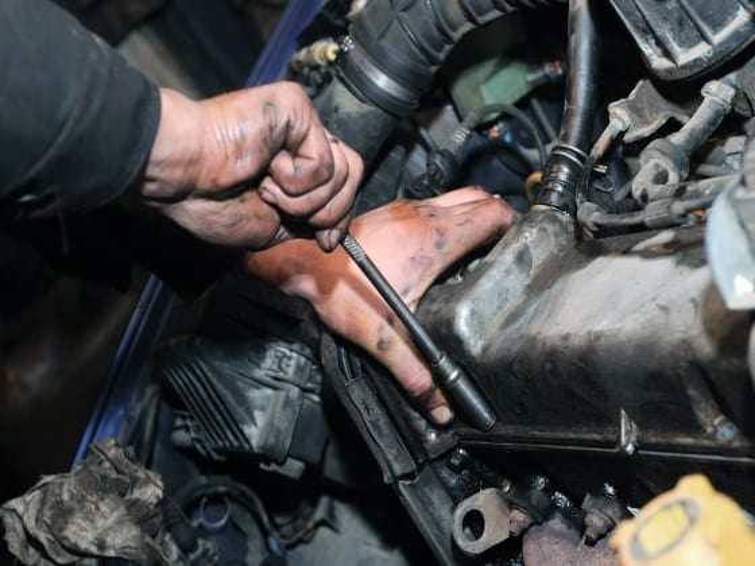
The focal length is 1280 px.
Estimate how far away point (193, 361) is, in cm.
117.9
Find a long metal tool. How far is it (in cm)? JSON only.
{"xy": [428, 347], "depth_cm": 95.0}
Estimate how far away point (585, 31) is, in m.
1.020
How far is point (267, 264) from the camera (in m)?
1.126
